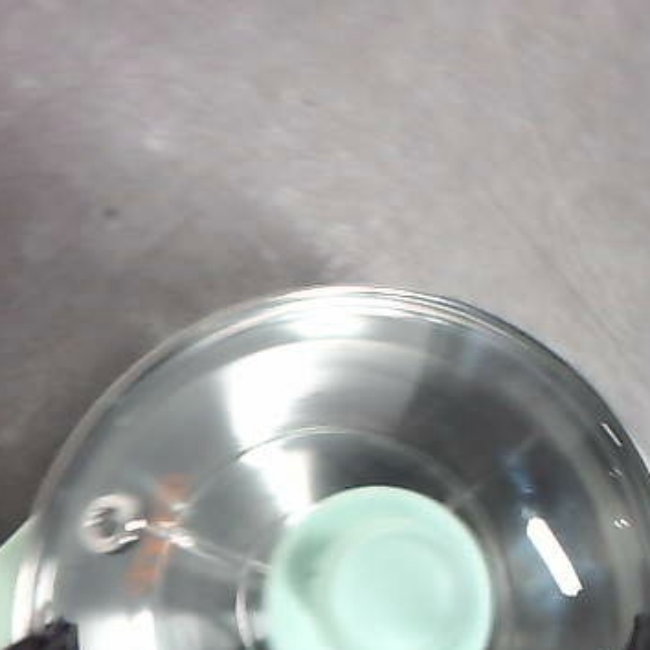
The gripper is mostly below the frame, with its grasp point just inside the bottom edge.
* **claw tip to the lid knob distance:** 3.1 cm.
